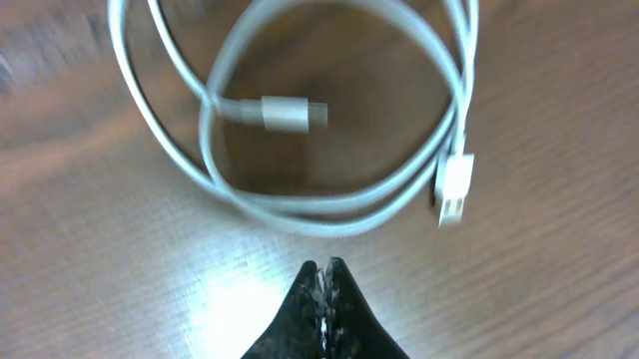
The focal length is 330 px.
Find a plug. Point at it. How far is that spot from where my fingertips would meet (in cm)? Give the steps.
Where the fingertips would meet: pixel (315, 297), depth ≈ 9.5 cm
Plug: pixel (453, 175), depth ≈ 13.2 cm
Ahead = object depth - fingertip depth = 13.2 - 9.5 = 3.7 cm
Right of the fingertips ≈ 5.6 cm
Down from the fingertips ≈ -3.6 cm
Distance = √(ahead² + right² + down²) = √(3.7² + 5.6² + (-3.6)²) = 7.6 cm
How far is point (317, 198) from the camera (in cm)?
13.1
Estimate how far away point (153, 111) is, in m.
0.12
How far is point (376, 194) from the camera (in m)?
0.13
